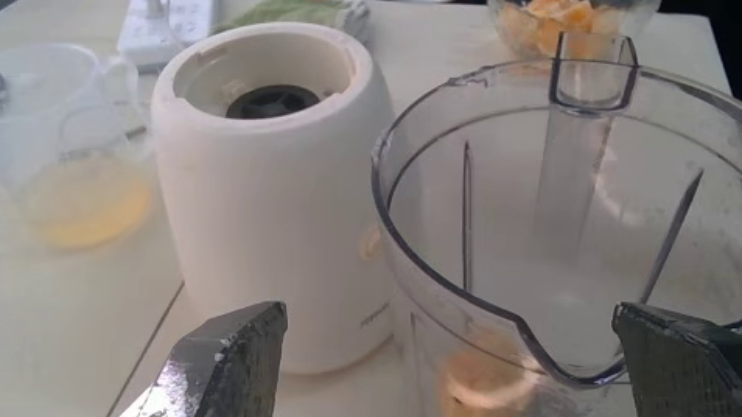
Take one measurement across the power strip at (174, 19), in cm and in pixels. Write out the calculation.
Physical size ≈ 9.3 cm
Edge pixels: (124, 25), (218, 15)
Apparent size = √((218 − 124)² + (25 − 15)²) = 95 px
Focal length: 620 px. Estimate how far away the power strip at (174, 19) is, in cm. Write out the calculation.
Distance from the camera = focal length × physical size / apparent size = 620 × 9.3 / 95 = 60.7 cm
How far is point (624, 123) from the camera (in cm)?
23.0
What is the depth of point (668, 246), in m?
0.236
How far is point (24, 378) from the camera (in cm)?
36.1
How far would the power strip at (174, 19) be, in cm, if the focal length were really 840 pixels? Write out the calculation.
Distance from the camera = focal length × physical size / apparent size = 840 × 9.3 / 95 = 82.2 cm
